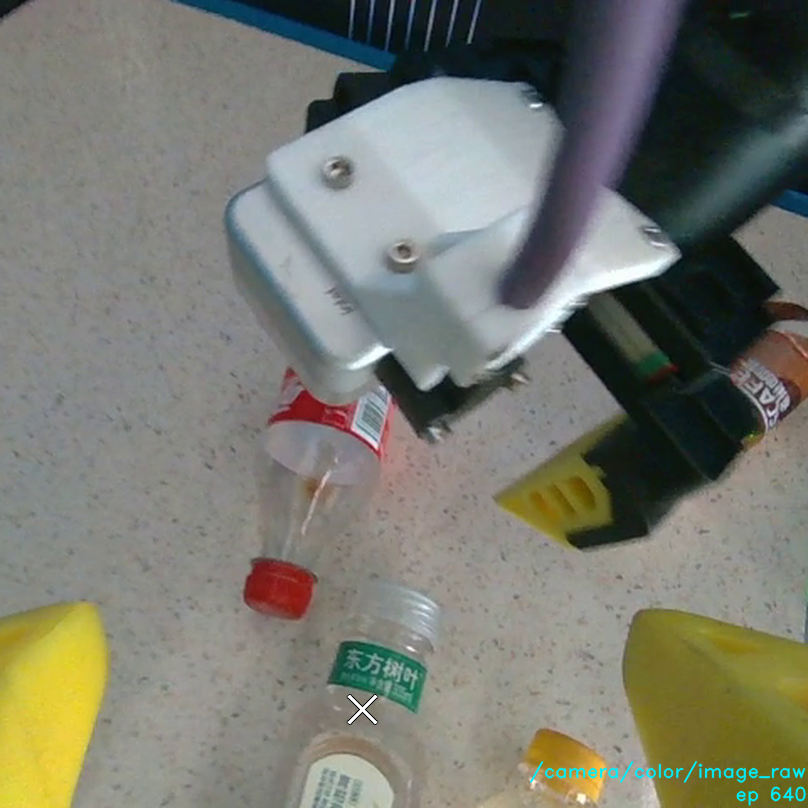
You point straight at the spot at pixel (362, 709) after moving zero millimetres right and one hundred fifty-three millimetres down.
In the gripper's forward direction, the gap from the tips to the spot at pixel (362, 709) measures one hundred eight millimetres.
